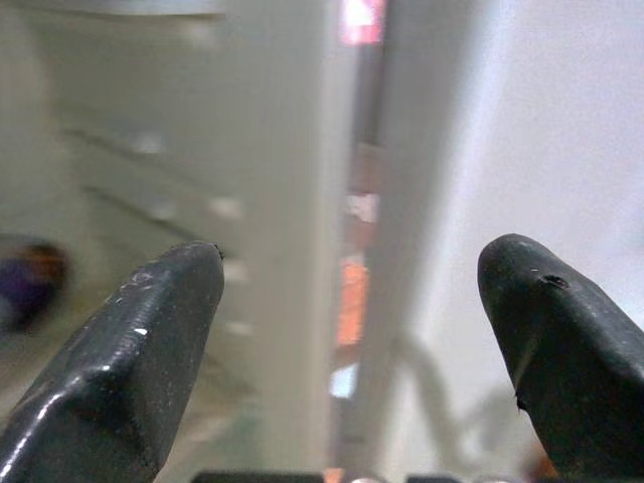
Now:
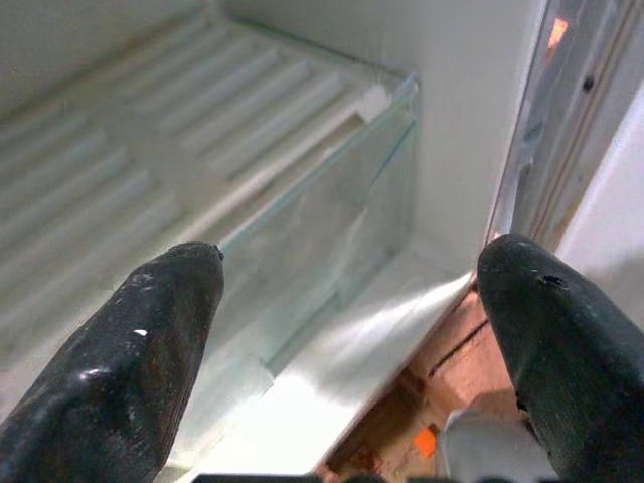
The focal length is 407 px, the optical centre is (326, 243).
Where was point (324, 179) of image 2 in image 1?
out of view
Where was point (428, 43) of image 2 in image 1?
[257, 388]
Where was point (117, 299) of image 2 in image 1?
on the gripper
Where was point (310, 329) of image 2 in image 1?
out of view
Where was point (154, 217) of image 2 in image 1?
out of view
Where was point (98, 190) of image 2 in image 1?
out of view
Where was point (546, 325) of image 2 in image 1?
on the gripper
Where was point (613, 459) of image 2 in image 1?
on the gripper
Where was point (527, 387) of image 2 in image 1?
on the gripper
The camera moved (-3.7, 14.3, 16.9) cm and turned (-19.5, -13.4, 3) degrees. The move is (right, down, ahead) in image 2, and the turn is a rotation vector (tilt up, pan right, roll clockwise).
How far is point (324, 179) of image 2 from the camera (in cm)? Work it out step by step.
Same point in image 1: out of view, so can't triangulate
Depth by eye ≈ 29.5 cm
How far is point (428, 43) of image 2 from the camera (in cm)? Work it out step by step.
Same point in image 1: (257, 388)
Lens distortion: small
Corrected for the turn = (257, 388) rotated by (19.5, 13.4, -3) degrees = (359, 243)
Shift in y = 243 − 43 = 200 px
Pixels from centre = 243 − 243 = 0 px
Depth = (focal length × move down − pixels from centre × move ahead) ÷ shift = (407 × 14.3 − 0 × 16.9) ÷ 200 = (5820.1 − 0) ÷ 200 = 5820.1 ÷ 200 = 29.1 cm
